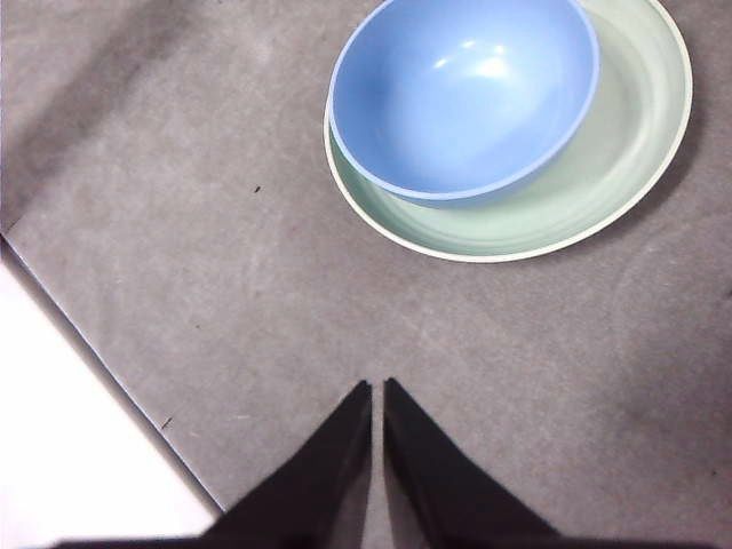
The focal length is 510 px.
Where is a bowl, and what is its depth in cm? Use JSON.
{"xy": [463, 93], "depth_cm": 31.5}
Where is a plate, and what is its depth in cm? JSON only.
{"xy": [618, 160], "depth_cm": 27.4}
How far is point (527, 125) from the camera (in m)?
0.294
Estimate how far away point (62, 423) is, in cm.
33.3
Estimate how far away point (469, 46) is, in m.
0.312
